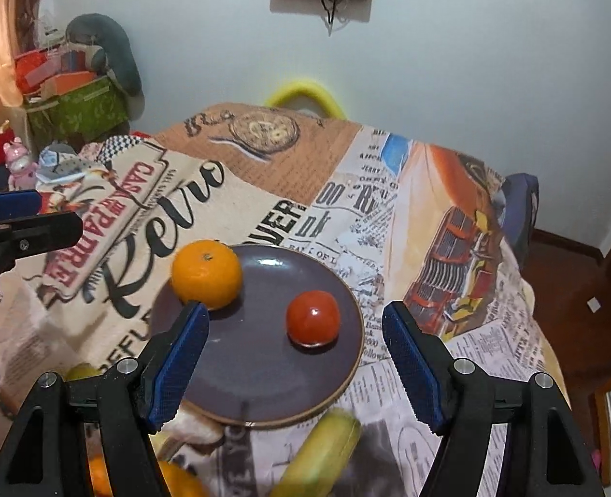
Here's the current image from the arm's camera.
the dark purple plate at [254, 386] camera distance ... 22.8 centimeters.
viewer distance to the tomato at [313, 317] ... 24.0 centimeters.
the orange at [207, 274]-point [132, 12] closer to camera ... The orange at [207, 274].
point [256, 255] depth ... 32.2 centimeters.
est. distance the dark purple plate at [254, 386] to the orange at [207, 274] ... 10.4 centimeters.
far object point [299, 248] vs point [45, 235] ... Point [299, 248].
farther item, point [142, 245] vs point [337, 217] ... Point [337, 217].
